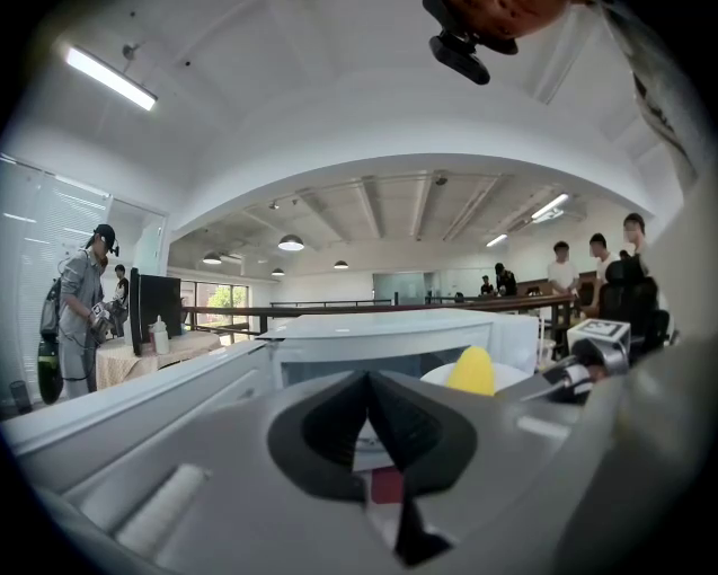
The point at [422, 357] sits 0.396 m from the camera.
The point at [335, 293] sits 5.102 m from the camera.
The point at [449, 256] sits 4.562 m from the camera.
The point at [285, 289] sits 5.371 m from the camera.
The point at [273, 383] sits 0.184 m from the camera.
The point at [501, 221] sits 4.029 m from the camera.
